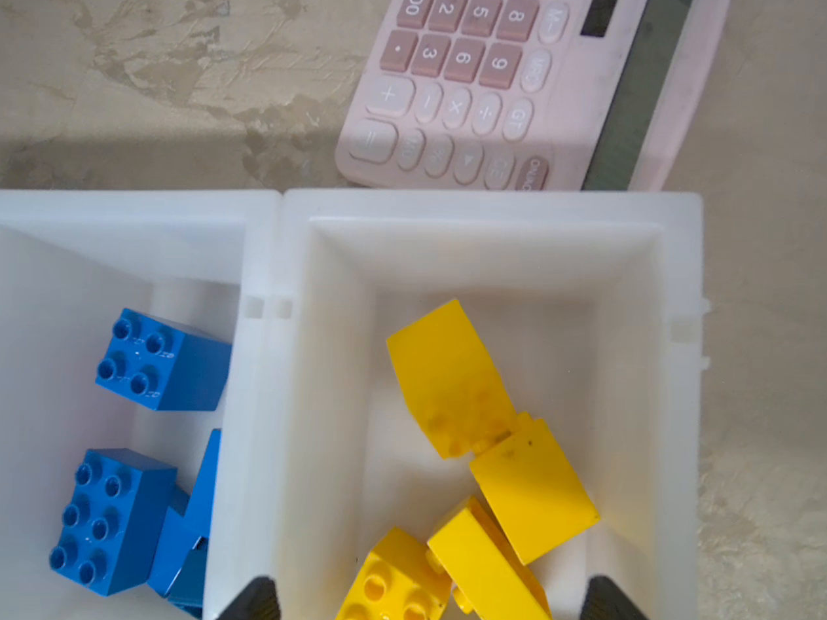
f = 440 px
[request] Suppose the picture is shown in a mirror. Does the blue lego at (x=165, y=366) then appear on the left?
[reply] no
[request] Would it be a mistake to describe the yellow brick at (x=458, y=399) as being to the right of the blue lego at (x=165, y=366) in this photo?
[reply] no
